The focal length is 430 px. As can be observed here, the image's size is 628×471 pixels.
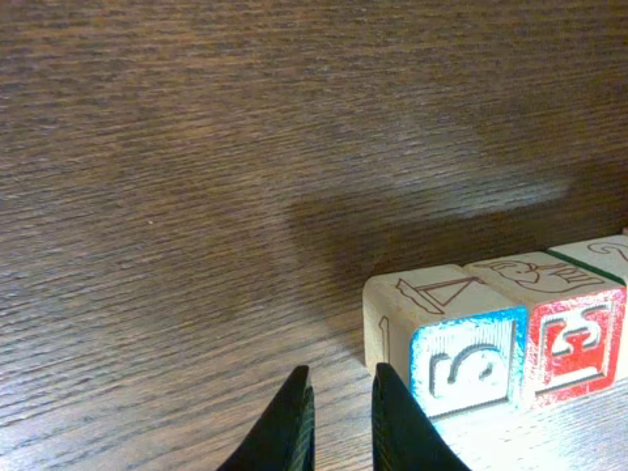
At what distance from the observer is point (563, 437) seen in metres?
0.155

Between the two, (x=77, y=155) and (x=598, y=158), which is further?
(x=598, y=158)

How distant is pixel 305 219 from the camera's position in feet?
0.358

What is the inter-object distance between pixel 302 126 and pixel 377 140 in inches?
0.77

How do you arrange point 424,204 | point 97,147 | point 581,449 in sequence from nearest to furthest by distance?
point 97,147 → point 424,204 → point 581,449

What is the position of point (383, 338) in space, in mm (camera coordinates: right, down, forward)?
(18, 26, 107)

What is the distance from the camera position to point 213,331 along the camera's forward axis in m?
0.111

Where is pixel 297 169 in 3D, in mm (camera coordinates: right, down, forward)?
(-4, -16, 106)

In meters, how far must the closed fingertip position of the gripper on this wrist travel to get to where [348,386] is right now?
0.033

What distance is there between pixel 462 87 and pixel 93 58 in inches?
3.41

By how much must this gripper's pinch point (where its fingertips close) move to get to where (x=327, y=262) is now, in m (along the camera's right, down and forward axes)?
(-0.003, -0.027, 0.019)

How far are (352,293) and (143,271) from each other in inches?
2.10

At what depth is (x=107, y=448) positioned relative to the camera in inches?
4.43

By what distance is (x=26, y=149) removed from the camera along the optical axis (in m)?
0.092

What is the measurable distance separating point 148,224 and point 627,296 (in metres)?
0.119

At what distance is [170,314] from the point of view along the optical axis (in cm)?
10.7

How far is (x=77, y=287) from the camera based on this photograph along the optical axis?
10.1cm

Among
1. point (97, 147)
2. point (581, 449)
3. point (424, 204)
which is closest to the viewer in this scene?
point (97, 147)

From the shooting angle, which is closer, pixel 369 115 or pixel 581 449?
pixel 369 115

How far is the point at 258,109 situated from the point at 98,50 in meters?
0.034

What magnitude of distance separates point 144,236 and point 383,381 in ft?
0.206

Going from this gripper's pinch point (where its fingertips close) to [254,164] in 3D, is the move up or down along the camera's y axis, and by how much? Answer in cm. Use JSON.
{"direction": "up", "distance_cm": 5.1}

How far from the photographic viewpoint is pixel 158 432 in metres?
0.115

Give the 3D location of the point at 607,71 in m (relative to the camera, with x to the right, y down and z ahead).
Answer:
(0.087, -0.049, 0.119)

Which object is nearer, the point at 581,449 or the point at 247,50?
the point at 247,50

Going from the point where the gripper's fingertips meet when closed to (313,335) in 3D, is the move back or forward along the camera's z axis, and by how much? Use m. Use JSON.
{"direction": "forward", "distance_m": 0.023}

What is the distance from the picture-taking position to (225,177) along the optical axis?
102mm
